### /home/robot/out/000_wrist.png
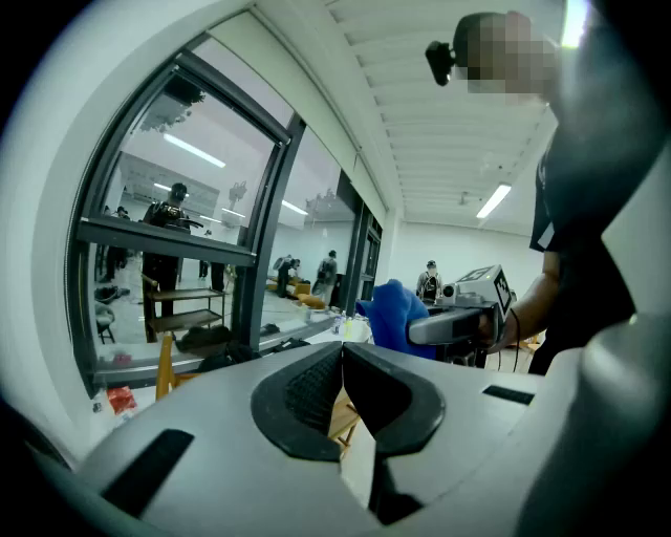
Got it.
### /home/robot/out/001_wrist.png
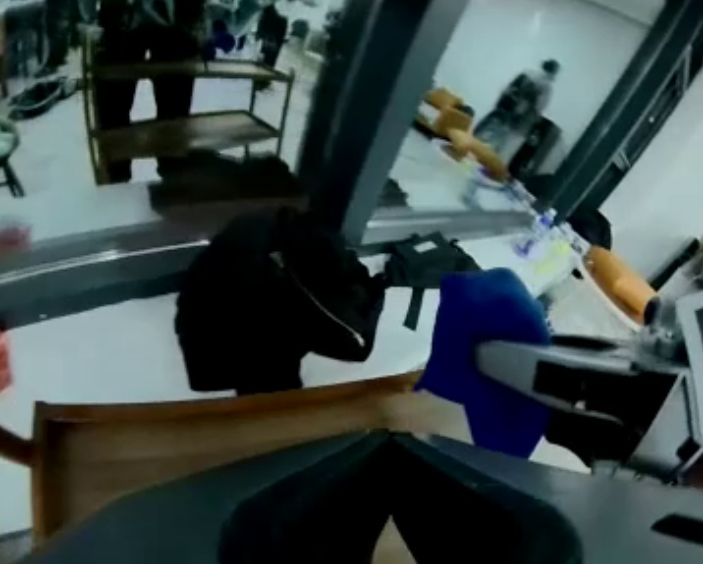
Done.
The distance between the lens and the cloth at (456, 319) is 0.7 feet.
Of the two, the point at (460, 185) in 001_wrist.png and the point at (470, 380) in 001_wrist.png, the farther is the point at (460, 185) in 001_wrist.png.
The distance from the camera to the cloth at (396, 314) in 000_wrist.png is 0.5 feet.
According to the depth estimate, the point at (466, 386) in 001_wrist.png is 0.7 feet from the camera.
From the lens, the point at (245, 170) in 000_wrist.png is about 2.5 feet away.
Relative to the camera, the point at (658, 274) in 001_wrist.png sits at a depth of 6.7 feet.
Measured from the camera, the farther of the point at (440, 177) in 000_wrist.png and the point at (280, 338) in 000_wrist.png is the point at (440, 177) in 000_wrist.png.
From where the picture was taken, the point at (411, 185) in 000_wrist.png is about 8.5 feet away.
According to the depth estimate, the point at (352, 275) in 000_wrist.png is 7.8 feet from the camera.
